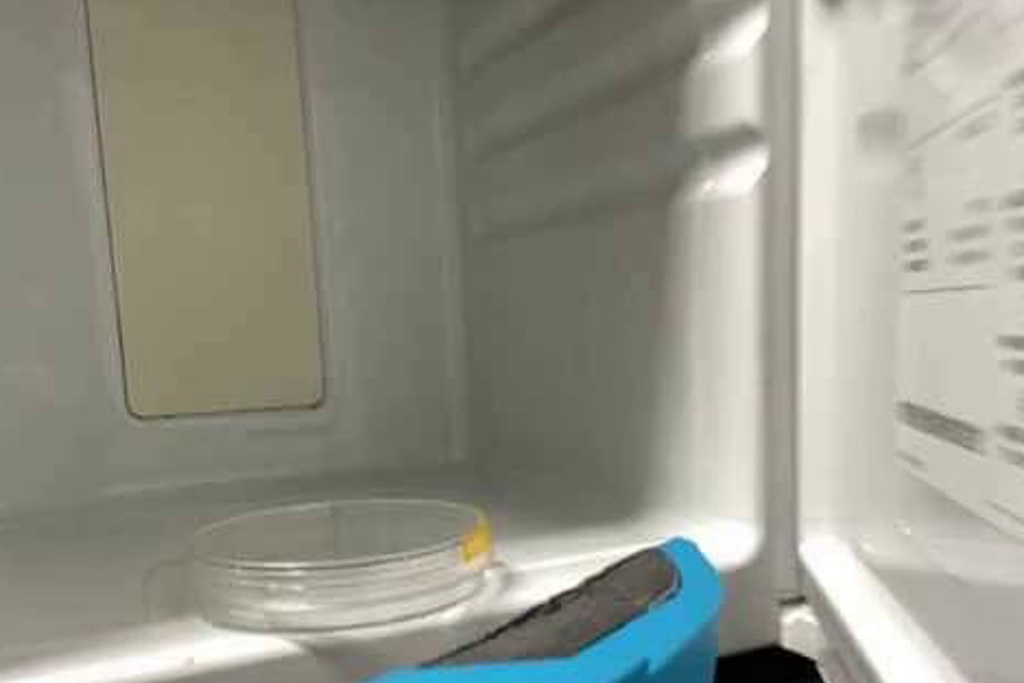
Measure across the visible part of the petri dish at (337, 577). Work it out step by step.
True span ≈ 8.7 cm
Edge pixels: (189, 581), (491, 552)
Span in pixels = √((491 − 189)² + (581 − 552)²) = 303 px
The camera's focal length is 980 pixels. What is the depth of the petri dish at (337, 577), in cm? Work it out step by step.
Depth = focal length × true span ÷ span in pixels = 980 × 8.7 ÷ 303 = 28.1 cm
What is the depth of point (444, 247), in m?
0.536
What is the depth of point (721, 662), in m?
0.337
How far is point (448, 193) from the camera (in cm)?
53.3
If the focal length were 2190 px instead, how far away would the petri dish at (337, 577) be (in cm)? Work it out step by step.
Depth = focal length × true span ÷ span in pixels = 2190 × 8.7 ÷ 303 = 62.9 cm
